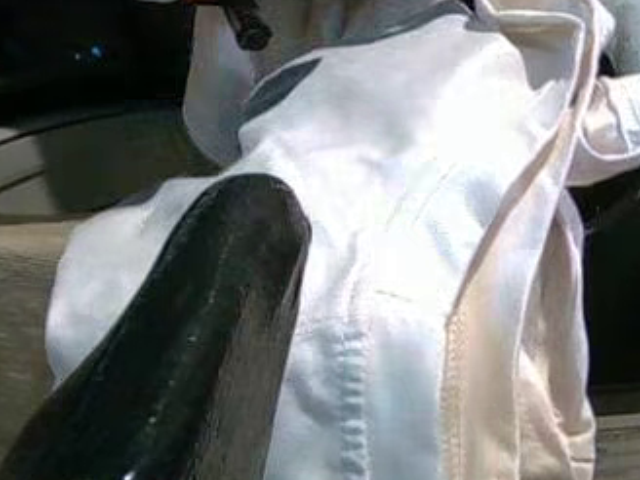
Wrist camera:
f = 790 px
How far does the dark washer at 8,145 lie from the point of view of this shot? Give it in millimetres.
The camera is 720 millimetres from the dark washer at 8,145.
Between pixel 231,219 and the dark washer at 8,145, what's the distance? Give it in millimetres.
685 millimetres
How much more remote from the camera is pixel 102,311 than pixel 231,219? Give it in millimetres.
The gap is 146 millimetres.
